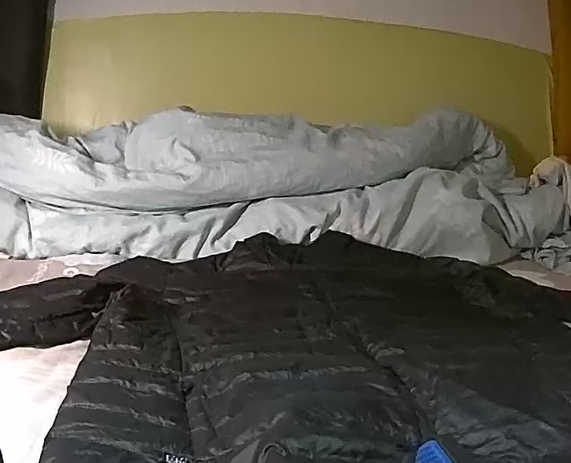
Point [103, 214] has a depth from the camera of 0.822 m.
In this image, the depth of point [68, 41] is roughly 1.111 m.
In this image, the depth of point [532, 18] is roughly 1.323 m.
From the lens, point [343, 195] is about 0.916 m away.
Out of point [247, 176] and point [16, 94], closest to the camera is point [247, 176].
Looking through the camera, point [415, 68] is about 1.281 m away.
